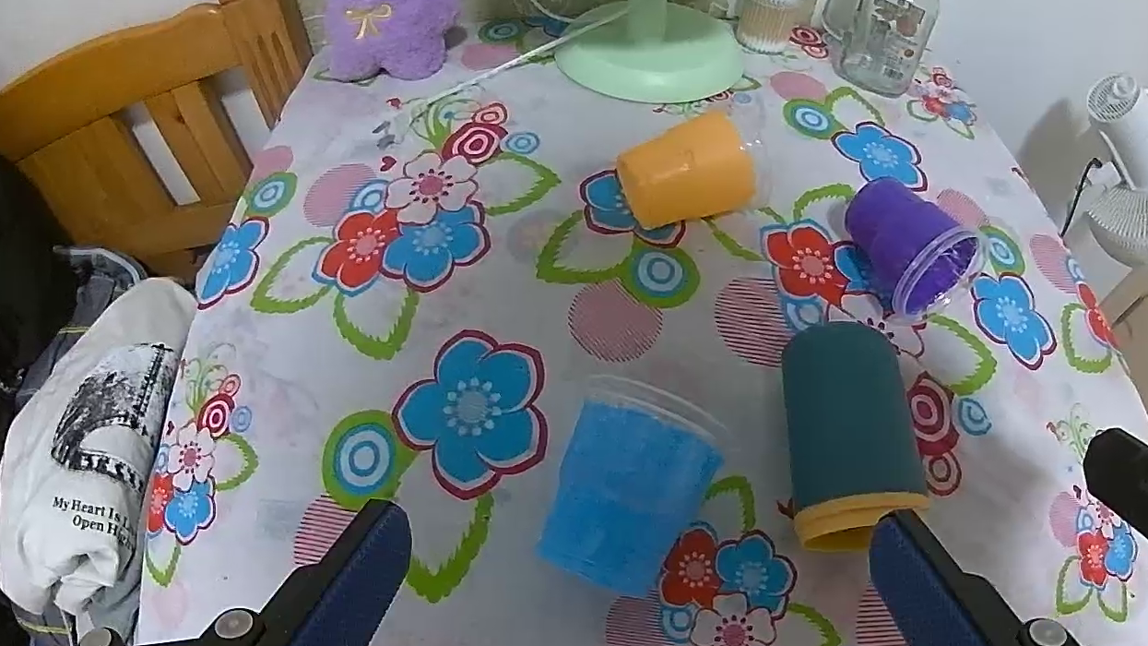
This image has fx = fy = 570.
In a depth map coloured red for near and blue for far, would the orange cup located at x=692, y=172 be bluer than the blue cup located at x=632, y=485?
yes
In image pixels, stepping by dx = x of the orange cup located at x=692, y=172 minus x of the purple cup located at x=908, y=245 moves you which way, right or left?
left
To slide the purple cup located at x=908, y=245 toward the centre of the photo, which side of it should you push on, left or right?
right
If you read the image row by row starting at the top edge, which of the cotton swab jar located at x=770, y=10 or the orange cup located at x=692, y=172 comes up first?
the cotton swab jar
